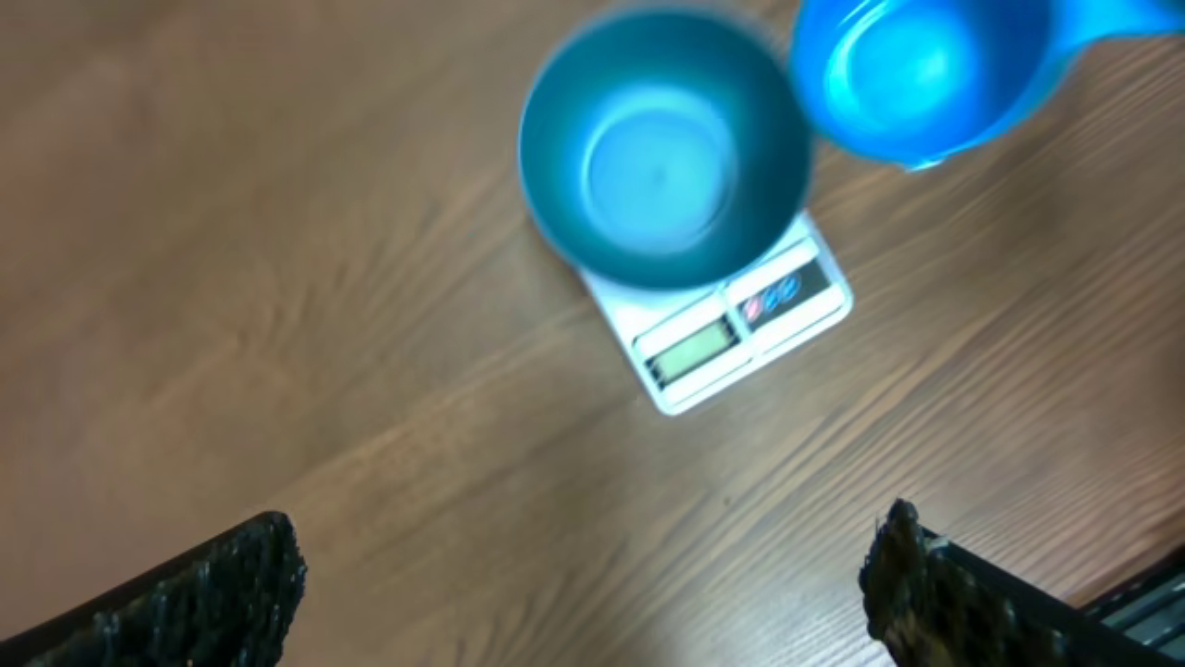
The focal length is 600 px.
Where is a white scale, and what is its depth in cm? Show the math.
Position in the image: (706, 334)
Opposite edges: (623, 347), (820, 237)
Size in pixels = √((820 − 623)² + (347 − 237)²) = 226 px
Real size ≈ 15.5 cm
Distance from the camera = focal length × real size / size in pixels = 600 × 15.5 / 226 = 41.2 cm
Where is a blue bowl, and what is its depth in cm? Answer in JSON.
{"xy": [663, 132], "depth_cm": 40.0}
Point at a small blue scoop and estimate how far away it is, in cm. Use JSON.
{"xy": [923, 73], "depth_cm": 23.3}
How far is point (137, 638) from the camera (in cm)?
6.4
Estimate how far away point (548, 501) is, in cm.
43.7
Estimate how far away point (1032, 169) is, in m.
0.424
